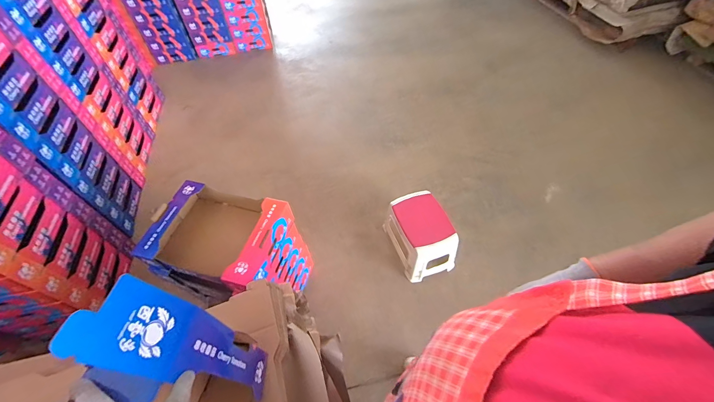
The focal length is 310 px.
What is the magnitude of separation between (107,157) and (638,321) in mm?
1917

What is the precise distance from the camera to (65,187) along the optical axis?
46.49 inches

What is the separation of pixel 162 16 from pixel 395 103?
175.6 centimetres

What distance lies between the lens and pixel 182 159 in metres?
2.036

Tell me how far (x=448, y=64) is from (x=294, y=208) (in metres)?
1.838

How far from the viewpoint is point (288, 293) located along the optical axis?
30.90 inches

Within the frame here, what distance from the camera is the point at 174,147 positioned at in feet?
6.684

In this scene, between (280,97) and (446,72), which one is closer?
(280,97)

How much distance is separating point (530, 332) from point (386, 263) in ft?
4.142

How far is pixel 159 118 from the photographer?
2.054 meters

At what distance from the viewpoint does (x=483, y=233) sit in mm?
1511

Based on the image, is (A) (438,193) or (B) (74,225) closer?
(B) (74,225)

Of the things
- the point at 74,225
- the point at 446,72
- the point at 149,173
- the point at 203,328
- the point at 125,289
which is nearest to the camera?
the point at 125,289

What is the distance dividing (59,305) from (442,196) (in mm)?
1657

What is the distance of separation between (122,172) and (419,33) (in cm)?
230.7

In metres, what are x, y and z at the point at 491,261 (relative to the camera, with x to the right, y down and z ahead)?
(0.634, 0.285, 1.466)

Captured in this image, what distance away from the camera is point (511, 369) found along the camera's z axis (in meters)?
0.202

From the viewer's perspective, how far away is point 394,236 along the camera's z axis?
4.728 feet

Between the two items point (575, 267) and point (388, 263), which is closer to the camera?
point (575, 267)

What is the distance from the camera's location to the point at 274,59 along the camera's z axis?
245.5 cm

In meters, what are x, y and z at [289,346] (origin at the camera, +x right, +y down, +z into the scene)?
(-0.151, 0.326, 0.694)

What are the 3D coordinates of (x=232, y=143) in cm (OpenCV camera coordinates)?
(-87.4, -40.3, 217.1)

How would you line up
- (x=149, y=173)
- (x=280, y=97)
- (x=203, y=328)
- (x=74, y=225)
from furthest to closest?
(x=280, y=97) > (x=149, y=173) > (x=74, y=225) > (x=203, y=328)
